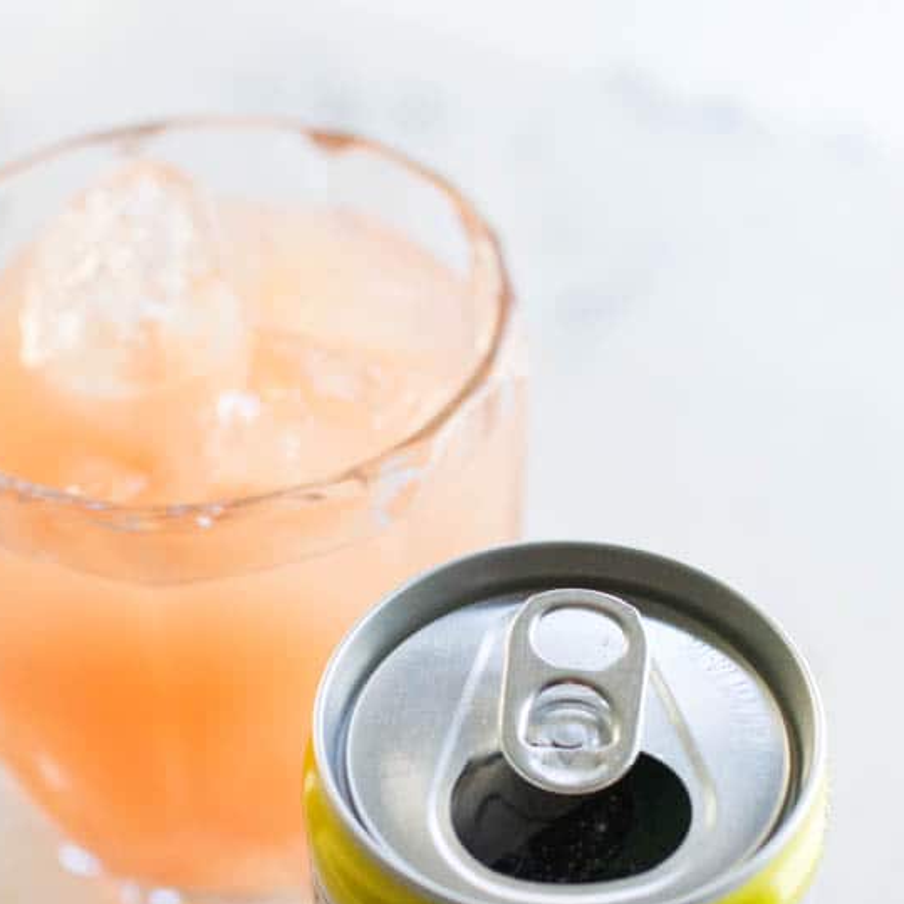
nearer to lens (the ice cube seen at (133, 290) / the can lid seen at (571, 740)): The can lid
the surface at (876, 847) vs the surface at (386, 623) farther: The surface at (876, 847)
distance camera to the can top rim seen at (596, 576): 35 cm
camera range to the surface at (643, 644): 34 cm
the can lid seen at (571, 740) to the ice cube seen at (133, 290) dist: 12 cm
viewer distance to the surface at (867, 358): 51 cm
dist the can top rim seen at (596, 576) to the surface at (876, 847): 10 cm
